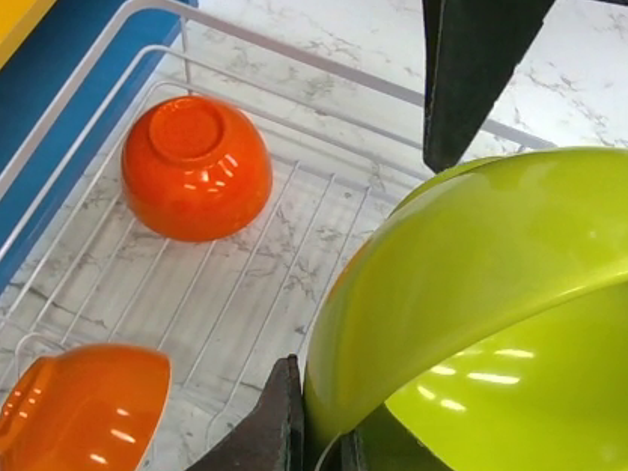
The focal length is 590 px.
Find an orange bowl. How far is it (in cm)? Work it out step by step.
Pixel: (196, 166)
Endpoints: (122, 169), (270, 169)
Span in pixels = 270 - 122 = 148 px
Real span ≈ 10.0 cm
Distance = focal length × real span / span in pixels = 590 × 10.0 / 148 = 39.9 cm
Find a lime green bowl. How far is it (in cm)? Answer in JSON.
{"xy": [604, 267], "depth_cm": 8.1}
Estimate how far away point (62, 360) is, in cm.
31.2
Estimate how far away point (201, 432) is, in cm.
40.3
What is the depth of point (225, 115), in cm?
39.5
